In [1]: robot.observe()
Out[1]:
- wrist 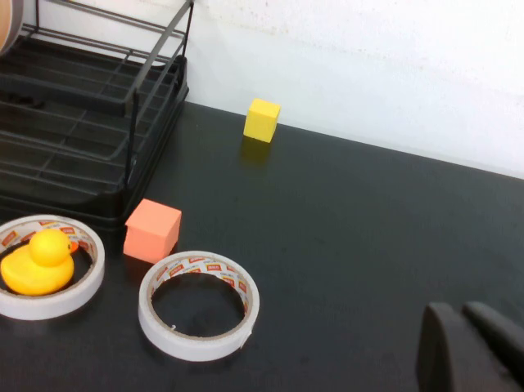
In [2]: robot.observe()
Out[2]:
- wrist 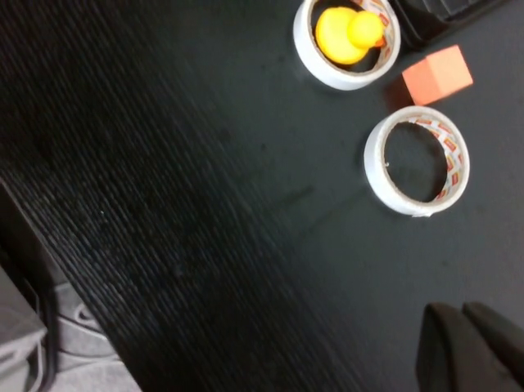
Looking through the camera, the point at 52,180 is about 36 cm away.
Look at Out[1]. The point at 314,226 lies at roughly 52 cm from the camera.
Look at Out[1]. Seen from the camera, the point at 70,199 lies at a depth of 44 cm.
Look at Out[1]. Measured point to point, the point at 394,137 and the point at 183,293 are 41 cm apart.
